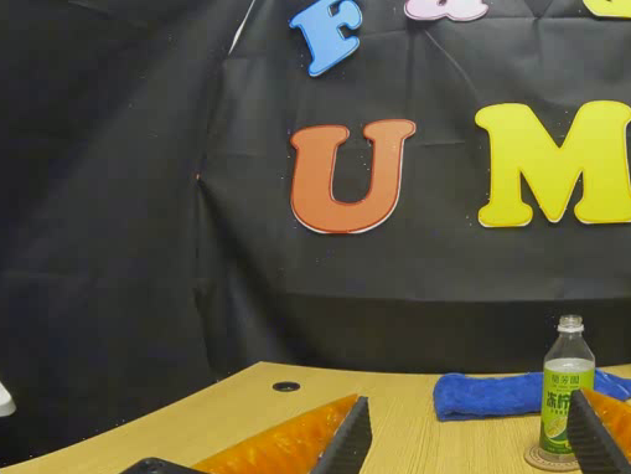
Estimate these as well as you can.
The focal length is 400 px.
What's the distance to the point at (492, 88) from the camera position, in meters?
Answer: 0.771 meters.
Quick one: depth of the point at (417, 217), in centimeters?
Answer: 81.6 centimeters.
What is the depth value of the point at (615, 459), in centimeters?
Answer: 6.7 centimeters.
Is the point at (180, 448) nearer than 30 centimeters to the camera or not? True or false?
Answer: False.
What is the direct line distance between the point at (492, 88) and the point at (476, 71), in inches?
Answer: 2.8 inches.
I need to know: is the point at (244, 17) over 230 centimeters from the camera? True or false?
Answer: False.
